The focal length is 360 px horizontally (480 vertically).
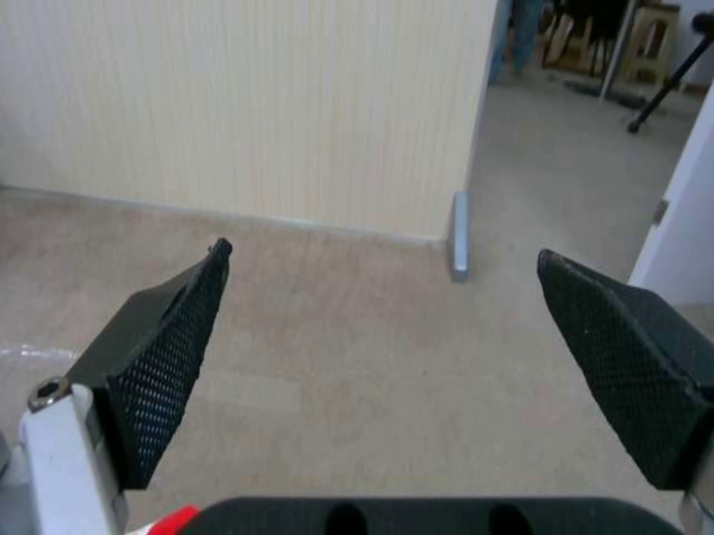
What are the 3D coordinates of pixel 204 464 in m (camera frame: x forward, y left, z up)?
(0.492, 0.210, -0.198)

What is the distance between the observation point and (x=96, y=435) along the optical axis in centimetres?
6.8

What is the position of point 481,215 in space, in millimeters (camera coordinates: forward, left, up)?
(1108, -365, 120)

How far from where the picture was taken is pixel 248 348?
2.122 ft

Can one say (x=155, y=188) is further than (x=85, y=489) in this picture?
Yes

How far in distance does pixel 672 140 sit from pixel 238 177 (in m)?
2.29

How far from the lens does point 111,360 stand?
2.96 inches

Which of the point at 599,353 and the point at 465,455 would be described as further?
the point at 465,455

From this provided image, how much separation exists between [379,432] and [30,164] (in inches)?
39.70

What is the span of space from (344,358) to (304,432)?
0.14 m

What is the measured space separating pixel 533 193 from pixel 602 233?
24.1 cm

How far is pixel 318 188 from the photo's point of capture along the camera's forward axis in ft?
3.01

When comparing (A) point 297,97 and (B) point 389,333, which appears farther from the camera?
(A) point 297,97

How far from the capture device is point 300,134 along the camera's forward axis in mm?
867

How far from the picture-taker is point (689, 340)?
80 mm

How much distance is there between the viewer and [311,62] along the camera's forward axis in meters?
0.81

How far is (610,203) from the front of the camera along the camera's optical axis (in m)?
1.26

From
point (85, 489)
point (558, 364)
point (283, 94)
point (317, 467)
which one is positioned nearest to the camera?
point (85, 489)

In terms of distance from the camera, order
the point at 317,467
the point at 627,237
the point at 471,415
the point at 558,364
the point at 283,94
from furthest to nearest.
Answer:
1. the point at 627,237
2. the point at 283,94
3. the point at 558,364
4. the point at 471,415
5. the point at 317,467

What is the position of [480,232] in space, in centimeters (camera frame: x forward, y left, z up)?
(102.9, -33.7, 7.6)

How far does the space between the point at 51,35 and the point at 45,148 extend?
21.6 cm

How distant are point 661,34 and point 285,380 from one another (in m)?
3.81

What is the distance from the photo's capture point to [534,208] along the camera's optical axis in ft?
3.88
